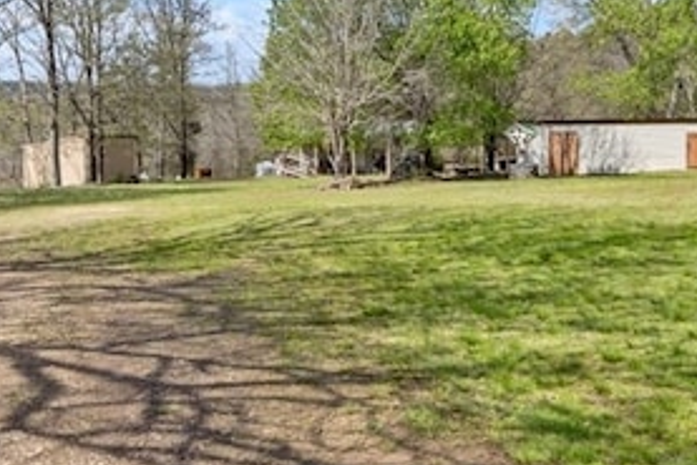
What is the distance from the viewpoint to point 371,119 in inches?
965

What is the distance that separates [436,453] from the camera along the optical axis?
3.54 meters

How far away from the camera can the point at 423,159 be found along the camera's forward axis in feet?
93.0

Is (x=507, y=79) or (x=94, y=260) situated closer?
(x=94, y=260)

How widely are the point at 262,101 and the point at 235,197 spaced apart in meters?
9.02

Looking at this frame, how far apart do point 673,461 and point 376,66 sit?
20.4 meters

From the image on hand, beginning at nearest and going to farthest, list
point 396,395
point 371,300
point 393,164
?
point 396,395, point 371,300, point 393,164

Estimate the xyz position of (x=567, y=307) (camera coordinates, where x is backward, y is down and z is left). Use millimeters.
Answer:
(-6092, 473, -1388)

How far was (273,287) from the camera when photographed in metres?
6.93

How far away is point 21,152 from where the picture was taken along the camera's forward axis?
1334 inches

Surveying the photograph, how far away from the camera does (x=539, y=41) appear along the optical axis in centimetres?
3267

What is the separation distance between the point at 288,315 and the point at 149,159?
31775 millimetres

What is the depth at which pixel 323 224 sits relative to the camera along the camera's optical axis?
11.6m

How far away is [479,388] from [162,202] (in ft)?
45.2

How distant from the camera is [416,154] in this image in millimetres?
27391

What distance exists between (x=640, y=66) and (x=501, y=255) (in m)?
21.1

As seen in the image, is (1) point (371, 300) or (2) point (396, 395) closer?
(2) point (396, 395)

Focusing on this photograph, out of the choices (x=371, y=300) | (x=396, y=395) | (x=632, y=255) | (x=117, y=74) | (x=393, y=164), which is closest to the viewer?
(x=396, y=395)

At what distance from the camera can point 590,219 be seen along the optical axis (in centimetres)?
1130

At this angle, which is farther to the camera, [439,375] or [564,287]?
[564,287]

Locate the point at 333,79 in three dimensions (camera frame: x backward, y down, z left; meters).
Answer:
(-22.74, -3.63, 0.34)

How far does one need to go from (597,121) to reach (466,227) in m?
19.5

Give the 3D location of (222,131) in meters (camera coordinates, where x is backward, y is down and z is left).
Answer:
(-37.93, -3.95, 4.82)
